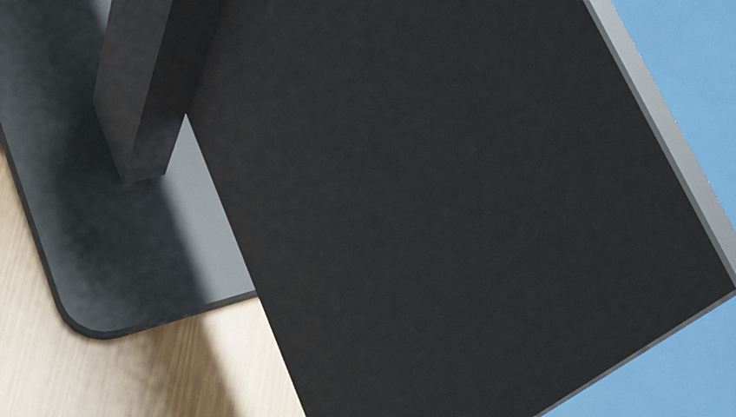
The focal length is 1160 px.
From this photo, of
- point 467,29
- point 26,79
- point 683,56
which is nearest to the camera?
point 467,29

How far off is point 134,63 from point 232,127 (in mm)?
64

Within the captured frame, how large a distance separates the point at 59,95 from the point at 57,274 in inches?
4.30

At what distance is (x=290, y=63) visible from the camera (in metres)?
0.466

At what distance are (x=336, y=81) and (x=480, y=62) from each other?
101mm

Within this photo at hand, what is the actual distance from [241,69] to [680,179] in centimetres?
27.8

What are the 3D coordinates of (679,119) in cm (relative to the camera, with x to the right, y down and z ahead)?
(21.8, -6.2, 80.9)

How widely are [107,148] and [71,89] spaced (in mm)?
42

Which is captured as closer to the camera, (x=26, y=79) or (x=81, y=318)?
(x=81, y=318)

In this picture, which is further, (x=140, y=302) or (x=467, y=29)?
(x=140, y=302)

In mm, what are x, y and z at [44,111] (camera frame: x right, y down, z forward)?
(-182, -55, 652)

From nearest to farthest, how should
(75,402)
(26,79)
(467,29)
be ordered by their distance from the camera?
(467,29)
(75,402)
(26,79)

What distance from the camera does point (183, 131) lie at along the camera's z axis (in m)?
0.674

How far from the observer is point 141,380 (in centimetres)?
61.4

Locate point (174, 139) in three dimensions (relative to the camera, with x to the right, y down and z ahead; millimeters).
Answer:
(-104, -37, 620)

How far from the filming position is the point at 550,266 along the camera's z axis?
33.4 cm

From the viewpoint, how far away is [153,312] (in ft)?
2.039

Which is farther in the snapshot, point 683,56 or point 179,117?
point 683,56

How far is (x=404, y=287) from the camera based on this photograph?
42.3 centimetres

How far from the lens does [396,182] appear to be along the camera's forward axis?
40.8 centimetres

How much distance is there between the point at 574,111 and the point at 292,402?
0.366 meters

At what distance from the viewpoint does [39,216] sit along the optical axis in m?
0.625

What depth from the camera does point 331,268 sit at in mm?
480
